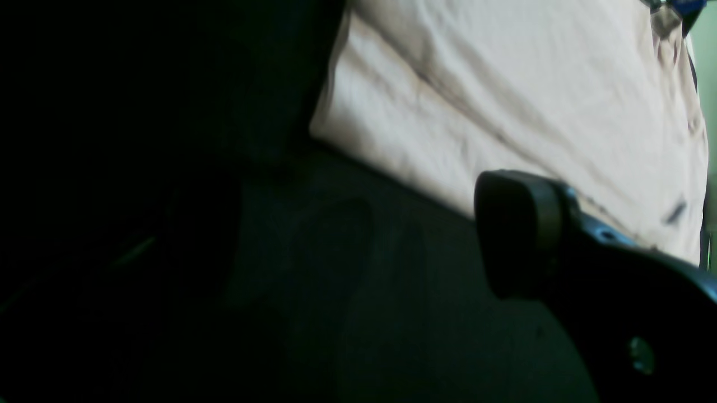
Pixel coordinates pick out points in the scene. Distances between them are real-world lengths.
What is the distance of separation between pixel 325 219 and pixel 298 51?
74mm

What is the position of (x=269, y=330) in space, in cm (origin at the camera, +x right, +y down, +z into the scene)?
(-3.8, 5.1, 12.2)

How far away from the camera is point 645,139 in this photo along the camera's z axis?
33.8cm

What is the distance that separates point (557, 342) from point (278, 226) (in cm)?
22.5

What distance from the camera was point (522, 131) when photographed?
213mm

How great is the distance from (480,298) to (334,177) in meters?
0.118

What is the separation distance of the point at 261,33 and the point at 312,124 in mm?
41

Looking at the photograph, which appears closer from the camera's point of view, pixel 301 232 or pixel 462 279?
pixel 301 232

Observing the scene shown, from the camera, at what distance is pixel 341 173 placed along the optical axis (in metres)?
0.140

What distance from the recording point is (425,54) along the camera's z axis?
17.0 centimetres

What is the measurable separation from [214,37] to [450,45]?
0.130 meters

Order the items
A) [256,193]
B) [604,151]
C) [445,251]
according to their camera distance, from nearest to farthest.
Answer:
[256,193] < [445,251] < [604,151]

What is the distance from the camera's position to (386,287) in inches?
5.92

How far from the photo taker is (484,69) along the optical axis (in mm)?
196

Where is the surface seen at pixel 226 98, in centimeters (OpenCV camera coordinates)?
(-5.3, -4.1, 11.6)

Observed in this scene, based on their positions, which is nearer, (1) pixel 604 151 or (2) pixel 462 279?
(2) pixel 462 279

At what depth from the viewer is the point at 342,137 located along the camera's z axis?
0.141m

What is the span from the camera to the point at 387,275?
0.495ft

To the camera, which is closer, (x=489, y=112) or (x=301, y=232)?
(x=301, y=232)

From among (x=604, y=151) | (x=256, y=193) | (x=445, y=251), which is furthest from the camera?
(x=604, y=151)

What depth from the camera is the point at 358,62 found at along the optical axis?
0.147 m

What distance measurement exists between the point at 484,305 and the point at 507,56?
168 millimetres

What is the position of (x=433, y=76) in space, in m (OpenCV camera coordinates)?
(0.039, -0.073, 0.172)
